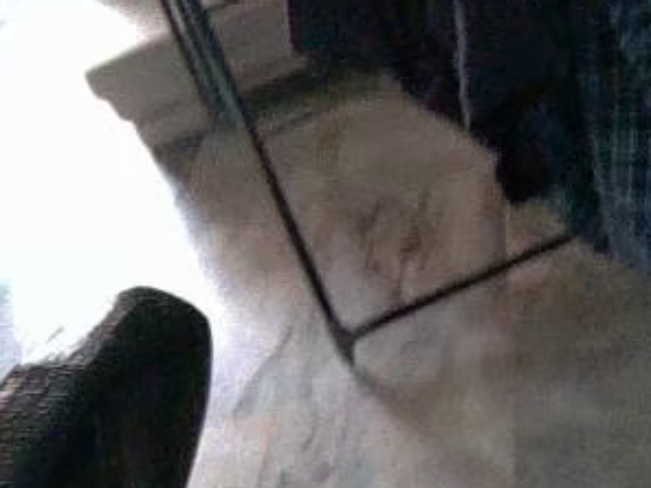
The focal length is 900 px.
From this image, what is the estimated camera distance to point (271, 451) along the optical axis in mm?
978

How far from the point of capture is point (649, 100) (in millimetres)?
466

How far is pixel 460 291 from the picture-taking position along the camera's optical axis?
3.601 ft

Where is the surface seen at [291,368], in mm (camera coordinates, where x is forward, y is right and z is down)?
(1076, -38, 152)

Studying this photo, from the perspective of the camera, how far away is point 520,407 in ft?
3.02

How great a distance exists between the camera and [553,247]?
1.08m

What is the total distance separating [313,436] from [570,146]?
1.782ft

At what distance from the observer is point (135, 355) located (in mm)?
84

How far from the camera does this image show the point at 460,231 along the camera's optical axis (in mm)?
1204

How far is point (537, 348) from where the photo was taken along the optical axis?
3.210 ft

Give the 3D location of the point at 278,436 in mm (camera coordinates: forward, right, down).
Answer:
(994, -50, 217)

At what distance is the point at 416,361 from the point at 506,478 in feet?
0.67

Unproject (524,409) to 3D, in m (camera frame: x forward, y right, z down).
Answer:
(0.917, 0.213, 0.178)

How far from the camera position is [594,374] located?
92.3 centimetres

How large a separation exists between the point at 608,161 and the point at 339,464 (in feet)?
1.75

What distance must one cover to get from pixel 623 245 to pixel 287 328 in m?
0.64
